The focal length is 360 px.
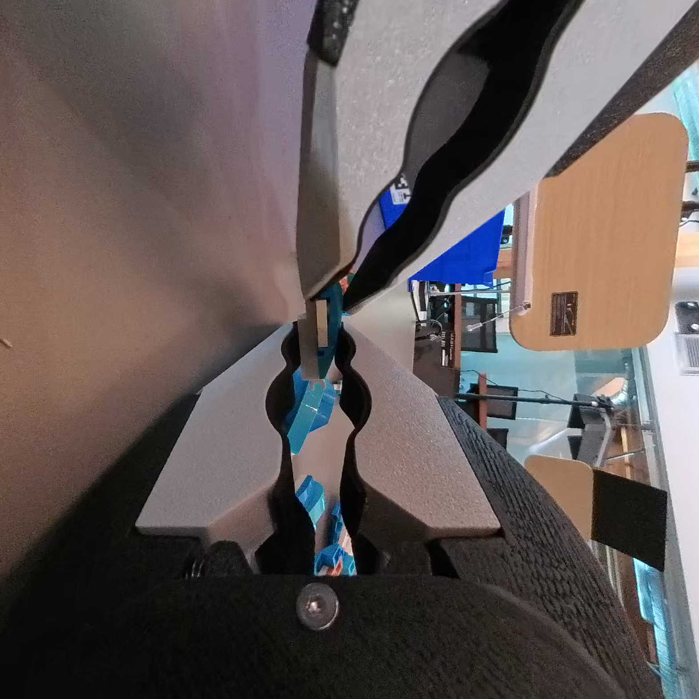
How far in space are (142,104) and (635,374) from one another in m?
4.671

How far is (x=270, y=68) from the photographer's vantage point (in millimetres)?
141

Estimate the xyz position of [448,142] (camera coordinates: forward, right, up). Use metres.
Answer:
(0.097, 0.025, 0.053)

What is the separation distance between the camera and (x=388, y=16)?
0.063 metres

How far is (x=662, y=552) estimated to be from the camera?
130.3 centimetres

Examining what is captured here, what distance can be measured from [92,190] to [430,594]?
9.5 centimetres

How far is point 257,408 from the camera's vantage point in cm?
8.8

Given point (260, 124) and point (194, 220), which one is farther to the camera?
point (260, 124)

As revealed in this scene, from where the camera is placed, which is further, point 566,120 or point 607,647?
point 566,120

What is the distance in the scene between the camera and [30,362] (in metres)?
0.059

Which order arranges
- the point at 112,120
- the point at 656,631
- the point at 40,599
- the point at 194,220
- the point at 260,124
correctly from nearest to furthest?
the point at 40,599, the point at 112,120, the point at 194,220, the point at 260,124, the point at 656,631

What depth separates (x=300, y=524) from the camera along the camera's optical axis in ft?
0.481

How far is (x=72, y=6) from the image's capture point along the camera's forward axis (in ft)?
0.218

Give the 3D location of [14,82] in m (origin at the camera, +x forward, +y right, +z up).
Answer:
(0.057, -0.057, 0.045)

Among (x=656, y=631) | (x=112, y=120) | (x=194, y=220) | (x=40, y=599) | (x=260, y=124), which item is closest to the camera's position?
(x=40, y=599)

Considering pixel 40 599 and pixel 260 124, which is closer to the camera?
pixel 40 599

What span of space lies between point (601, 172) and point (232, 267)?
2.155 feet

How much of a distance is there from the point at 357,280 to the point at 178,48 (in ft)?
0.258

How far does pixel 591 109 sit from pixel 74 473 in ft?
0.445

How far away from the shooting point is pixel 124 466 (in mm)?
71

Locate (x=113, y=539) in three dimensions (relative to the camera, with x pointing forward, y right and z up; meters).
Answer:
(0.058, -0.041, -0.033)

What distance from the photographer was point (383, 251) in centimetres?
11.0

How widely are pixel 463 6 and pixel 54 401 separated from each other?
0.102 meters
